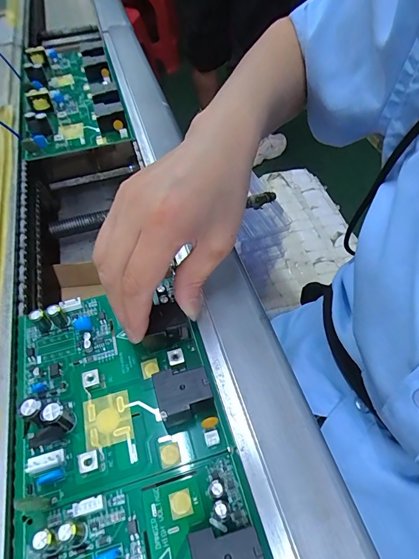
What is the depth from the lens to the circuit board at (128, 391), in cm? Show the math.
Edges: (16, 436), (213, 382)
True size across the line of sight ≈ 12.9 cm
Size in pixels = sqrt((213 - 16)^2 + (436 - 382)^2) = 204 px
Focal length ≈ 360 px
Distance from the camera = focal length * true size / size in pixels = 360 * 12.9 / 204 = 22.8 cm
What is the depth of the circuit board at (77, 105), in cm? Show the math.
Edges: (55, 39), (79, 151)
True size across the line of sight ≈ 14.2 cm
Size in pixels = sqrt((79 - 55)^2 + (151 - 39)^2) = 115 px
Distance from the camera = focal length * true size / size in pixels = 360 * 14.2 / 115 = 44.5 cm
